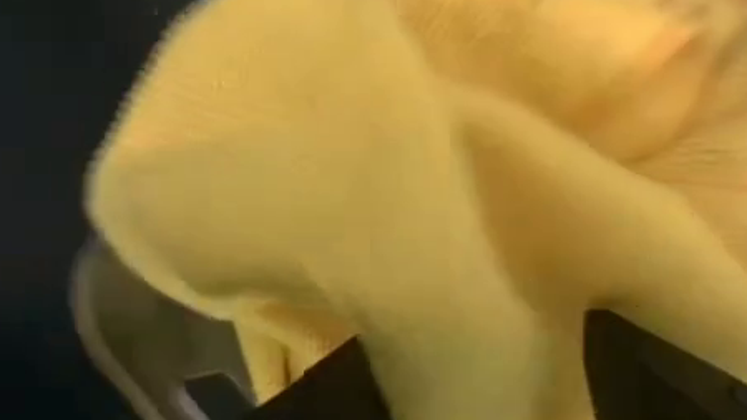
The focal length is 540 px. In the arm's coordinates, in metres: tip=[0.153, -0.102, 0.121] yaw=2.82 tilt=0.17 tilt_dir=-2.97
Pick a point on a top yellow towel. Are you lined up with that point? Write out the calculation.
Top yellow towel: pixel (483, 384)
Where the gripper would land: (505, 328)
Offset right in the image: about -0.007 m
Offset up in the image: about -0.005 m
Image right, in the arm's axes = (cos(yaw), sin(yaw)) = (cos(2.82), sin(2.82)) = (-0.949, 0.316)
Image up, in the arm's axes = (-sin(yaw), cos(yaw)) = (-0.316, -0.949)
Move = offset right * image right + offset up * image up = -0.007 * (-0.949, 0.316) + (-0.005) * (-0.316, -0.949) = (0.008, 0.003) m
Goal = tip + move = (0.153, -0.102) + (0.008, 0.003) = (0.161, -0.099) m
Length of the move = sqrt(0.008^2 + 0.003^2) = 0.009 m
Lined up (within 0.02 m)? 0.009 < 0.02, so yes
